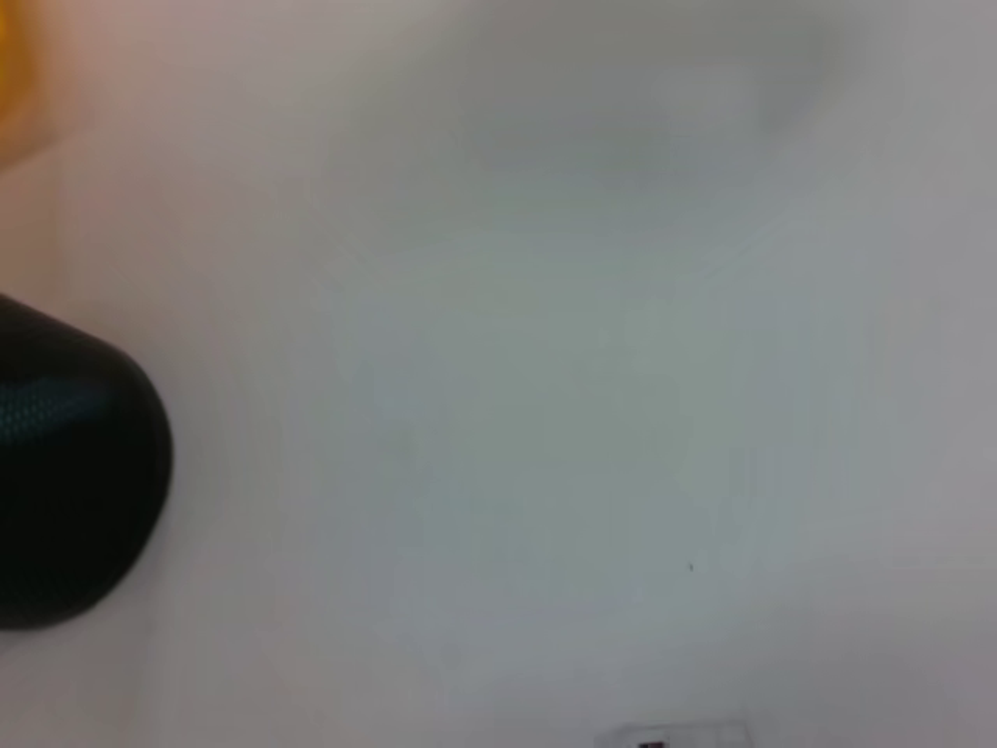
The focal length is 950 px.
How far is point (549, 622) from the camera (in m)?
0.209
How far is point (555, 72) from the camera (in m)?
0.243
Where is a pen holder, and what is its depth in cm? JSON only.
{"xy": [63, 466], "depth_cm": 20.3}
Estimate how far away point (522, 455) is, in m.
0.219
